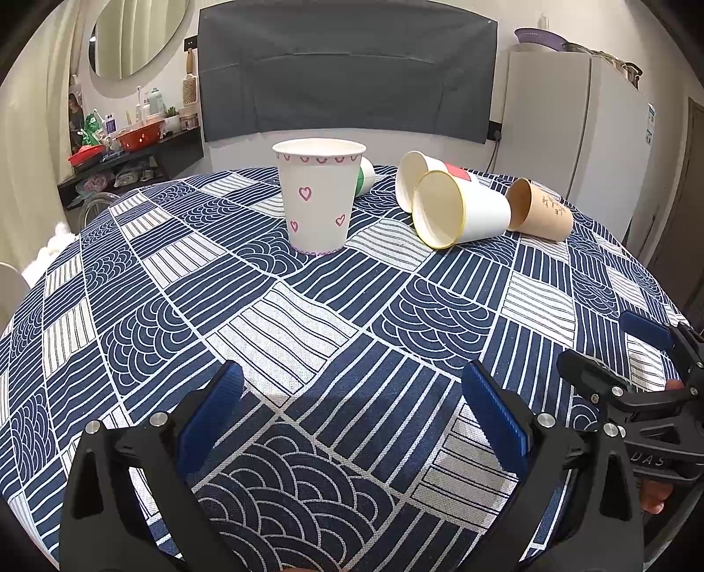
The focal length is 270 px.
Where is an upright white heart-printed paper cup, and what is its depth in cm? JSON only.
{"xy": [317, 198], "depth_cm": 19.3}
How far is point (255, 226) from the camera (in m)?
0.272
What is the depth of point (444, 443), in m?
0.112
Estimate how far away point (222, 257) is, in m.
0.226
